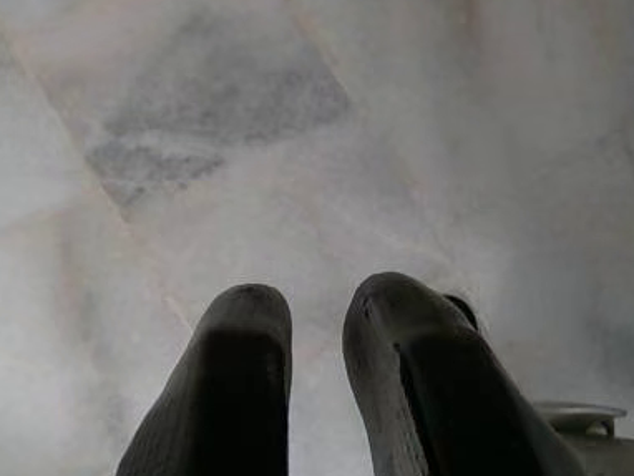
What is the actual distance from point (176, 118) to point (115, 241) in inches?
5.36

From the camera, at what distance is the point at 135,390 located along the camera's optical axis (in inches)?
25.99

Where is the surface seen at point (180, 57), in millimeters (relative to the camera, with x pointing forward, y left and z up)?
(661, 135, 178)

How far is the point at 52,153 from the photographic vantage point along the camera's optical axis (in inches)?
26.23

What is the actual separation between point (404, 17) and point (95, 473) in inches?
21.39

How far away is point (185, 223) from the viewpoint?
2.161ft

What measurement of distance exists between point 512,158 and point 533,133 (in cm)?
3.0

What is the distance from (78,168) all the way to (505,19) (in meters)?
0.437

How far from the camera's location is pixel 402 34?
0.655m

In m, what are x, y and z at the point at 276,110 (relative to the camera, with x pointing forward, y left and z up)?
(0.656, 0.040, 0.123)

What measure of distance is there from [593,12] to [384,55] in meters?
0.197

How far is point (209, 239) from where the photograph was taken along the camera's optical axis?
65.7cm

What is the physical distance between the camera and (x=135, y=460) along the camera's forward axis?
2.56 inches

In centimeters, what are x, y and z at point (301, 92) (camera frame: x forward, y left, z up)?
(65.6, 1.6, 14.1)

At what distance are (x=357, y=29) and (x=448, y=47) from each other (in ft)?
0.289

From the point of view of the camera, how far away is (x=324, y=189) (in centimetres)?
65.3

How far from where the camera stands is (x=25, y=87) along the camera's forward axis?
0.669 meters

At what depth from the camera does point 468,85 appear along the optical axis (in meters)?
0.651
